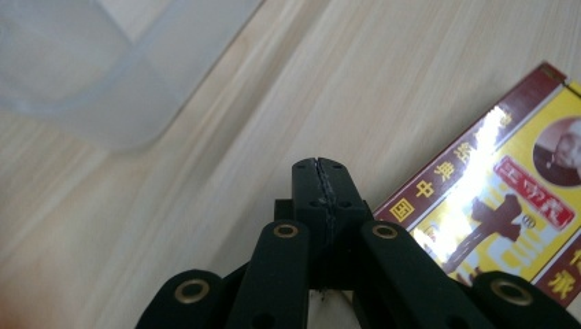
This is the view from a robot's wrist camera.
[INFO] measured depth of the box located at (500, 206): 0.12 m.
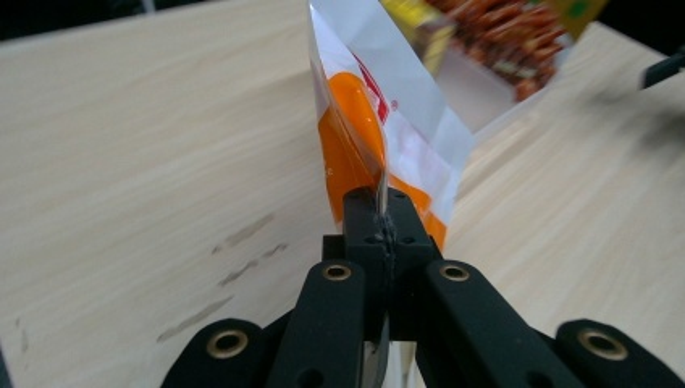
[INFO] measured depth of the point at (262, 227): 0.26 m.
